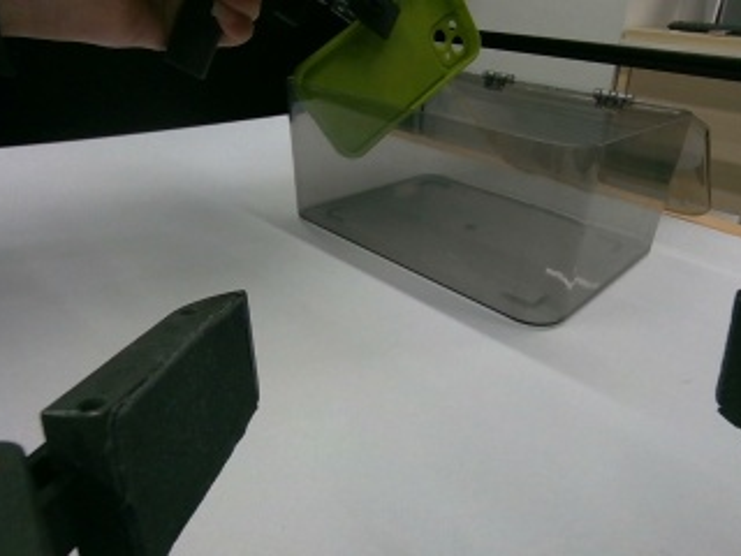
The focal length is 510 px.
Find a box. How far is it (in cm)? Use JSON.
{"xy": [508, 195], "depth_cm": 24.6}
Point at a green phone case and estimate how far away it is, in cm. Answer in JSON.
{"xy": [371, 75], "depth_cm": 36.6}
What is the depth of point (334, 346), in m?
0.246
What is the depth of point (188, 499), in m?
0.072
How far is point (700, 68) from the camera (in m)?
1.017
